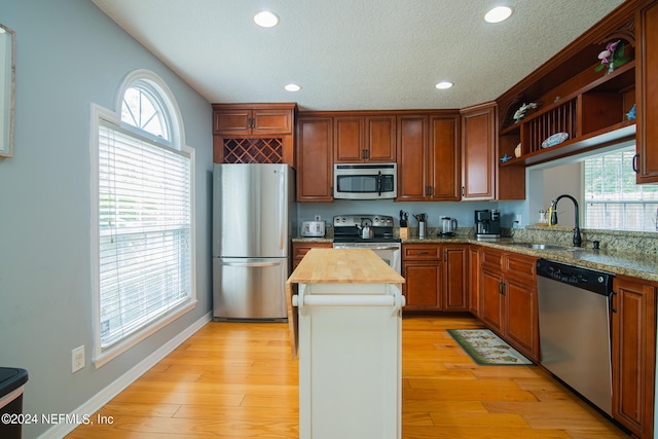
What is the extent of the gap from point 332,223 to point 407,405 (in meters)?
2.50

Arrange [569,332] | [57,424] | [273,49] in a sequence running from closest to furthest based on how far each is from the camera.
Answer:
[57,424]
[569,332]
[273,49]

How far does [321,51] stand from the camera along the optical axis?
7.54 feet

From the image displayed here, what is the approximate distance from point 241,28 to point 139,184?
1.34 meters

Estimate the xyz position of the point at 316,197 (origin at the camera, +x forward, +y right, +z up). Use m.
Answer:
(3.72, -0.16, 0.27)

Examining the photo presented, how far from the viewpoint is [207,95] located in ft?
10.4

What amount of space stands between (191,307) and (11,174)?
1.90 metres

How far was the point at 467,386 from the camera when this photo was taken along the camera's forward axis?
2039 mm

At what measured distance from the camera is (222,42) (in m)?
2.16

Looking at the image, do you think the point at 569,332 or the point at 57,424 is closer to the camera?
the point at 57,424

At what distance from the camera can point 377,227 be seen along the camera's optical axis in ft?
12.9

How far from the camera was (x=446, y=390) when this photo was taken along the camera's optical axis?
6.53ft

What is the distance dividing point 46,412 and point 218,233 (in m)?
1.94

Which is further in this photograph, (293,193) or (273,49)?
(293,193)

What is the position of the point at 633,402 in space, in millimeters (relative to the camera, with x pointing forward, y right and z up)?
(1458, 1500, -900)

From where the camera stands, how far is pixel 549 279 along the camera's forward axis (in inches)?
80.0

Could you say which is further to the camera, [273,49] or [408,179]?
[408,179]

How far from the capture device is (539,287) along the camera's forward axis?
215 cm

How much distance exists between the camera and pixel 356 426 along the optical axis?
137 centimetres

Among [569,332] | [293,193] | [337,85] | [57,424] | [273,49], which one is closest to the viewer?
[57,424]

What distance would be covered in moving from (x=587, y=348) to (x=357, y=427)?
1430 millimetres

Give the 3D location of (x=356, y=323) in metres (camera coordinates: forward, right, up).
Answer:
(1.36, 0.12, -0.47)

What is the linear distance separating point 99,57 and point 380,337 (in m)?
2.34
